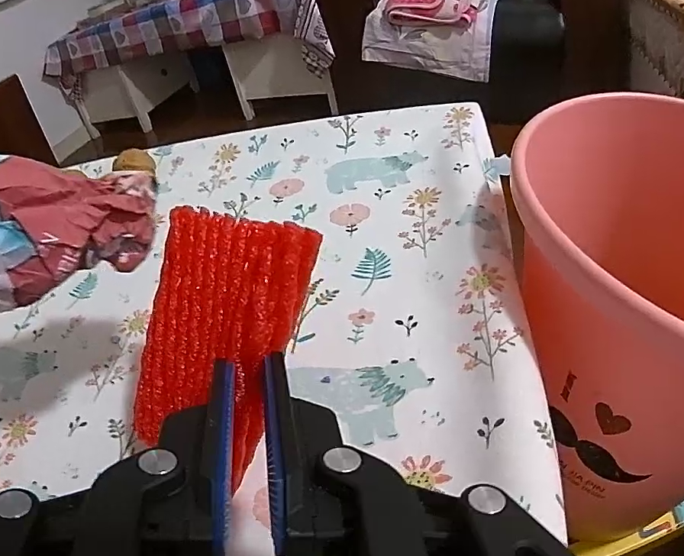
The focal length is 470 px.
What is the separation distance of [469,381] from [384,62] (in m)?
1.26

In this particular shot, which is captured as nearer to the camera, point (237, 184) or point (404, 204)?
point (404, 204)

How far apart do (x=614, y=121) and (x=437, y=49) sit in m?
1.05

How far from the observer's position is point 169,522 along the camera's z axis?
67 mm

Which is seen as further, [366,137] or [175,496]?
[366,137]

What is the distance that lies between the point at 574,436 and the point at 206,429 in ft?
0.66

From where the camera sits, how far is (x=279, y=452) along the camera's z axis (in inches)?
3.39

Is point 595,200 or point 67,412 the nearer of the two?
point 67,412

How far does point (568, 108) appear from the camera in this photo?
9.96 inches

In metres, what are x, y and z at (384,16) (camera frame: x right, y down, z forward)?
(0.149, -0.724, 1.179)

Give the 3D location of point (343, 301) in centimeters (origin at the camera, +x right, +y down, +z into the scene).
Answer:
(0.1, 1.1, 22.2)

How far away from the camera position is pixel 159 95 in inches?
74.38

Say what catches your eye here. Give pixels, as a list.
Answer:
- red foam net [225,311]

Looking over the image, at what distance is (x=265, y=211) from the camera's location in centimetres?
29.1

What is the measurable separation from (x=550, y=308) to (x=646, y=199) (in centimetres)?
16.8

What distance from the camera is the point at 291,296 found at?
12.5 cm

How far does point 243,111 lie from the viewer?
169.0cm

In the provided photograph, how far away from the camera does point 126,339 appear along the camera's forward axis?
224 millimetres
